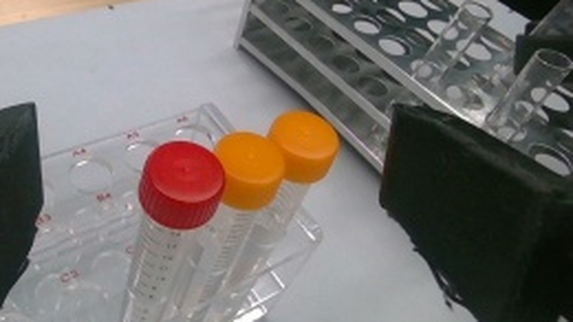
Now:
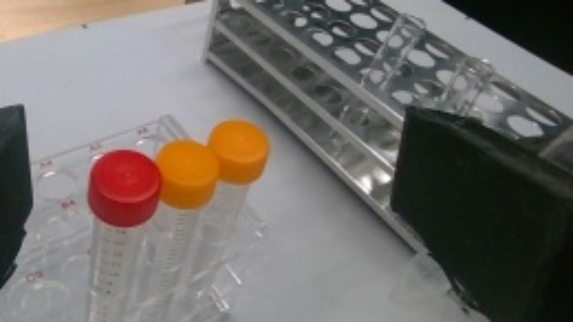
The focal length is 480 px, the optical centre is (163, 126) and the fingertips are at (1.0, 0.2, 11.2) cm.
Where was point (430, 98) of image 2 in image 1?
[488, 94]
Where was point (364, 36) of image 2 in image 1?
[414, 25]
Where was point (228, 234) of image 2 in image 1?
[278, 236]
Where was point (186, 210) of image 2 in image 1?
[244, 210]
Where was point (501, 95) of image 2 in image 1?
[566, 94]
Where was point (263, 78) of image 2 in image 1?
[297, 67]
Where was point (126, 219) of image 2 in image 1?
[184, 220]
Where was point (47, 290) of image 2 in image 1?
[82, 291]
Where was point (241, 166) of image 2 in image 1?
[308, 163]
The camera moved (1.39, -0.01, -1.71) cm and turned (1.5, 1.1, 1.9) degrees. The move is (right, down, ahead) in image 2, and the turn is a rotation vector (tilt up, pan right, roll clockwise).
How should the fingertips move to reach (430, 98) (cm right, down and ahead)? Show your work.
Match in image 1: (488, 94)
Lens distortion: small
With the camera's turn undone = (488, 94) rotated by (-1.5, -1.1, -1.9) degrees = (473, 96)
Parallax in x = 473 - 430 = 43 px
Pixels from centre = 473 - 163 = 310 px
Depth = (focal length * move right - pixels from centre * move ahead) / parallax = (480 * 1.39 - 310 * (-1.71)) / 43 = (667.2 - (-530.1)) / 43 = 1197.3 / 43 = 27.8 cm
Right of the camera ~ 15.6 cm
Down from the camera ~ -1.6 cm
Offset = (right, down, depth) - fingertips = (15.6, -1.6, 27.8) - (1.0, 0.2, 11.2) = (14.6, -1.8, 16.6) cm
Would the fingertips close on that exact spot? no
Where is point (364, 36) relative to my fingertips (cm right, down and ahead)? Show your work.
Match in image 1: (414, 25)
Lens distortion: small
With the camera's turn undone = (414, 25) rotated by (-1.5, -1.1, -1.9) degrees = (398, 31)
Parallax in x = 398 - 364 = 34 px
Pixels from centre = 398 - 163 = 235 px
Depth = (focal length * move right - pixels from centre * move ahead) / parallax = (480 * 1.39 - 235 * (-1.71)) / 34 = (667.2 - (-401.85)) / 34 = 1069.05 / 34 = 31.4 cm
Right of the camera = (x - centre x) * depth / focal length = (364 - 163) * 31.4 / 480 = 13.1 cm
Down from the camera = (y - centre y) * depth / focal length = (36 - 126) * 31.4 / 480 = -5.9 cm
Offset = (right, down, depth) - fingertips = (13.1, -5.9, 31.4) - (1.0, 0.2, 11.2) = (12.1, -6.1, 20.2) cm
Would the fingertips close on that exact spot? no
